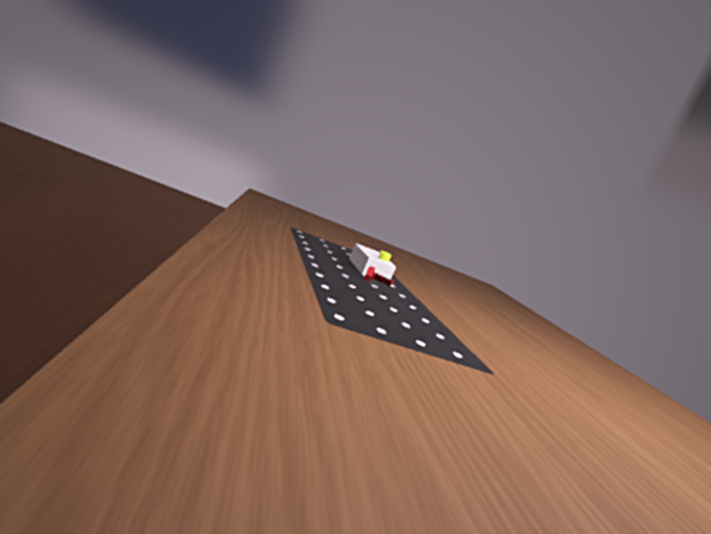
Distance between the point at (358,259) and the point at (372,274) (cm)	9.3
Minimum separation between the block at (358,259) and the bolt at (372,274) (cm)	2.0
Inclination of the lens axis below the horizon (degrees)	10
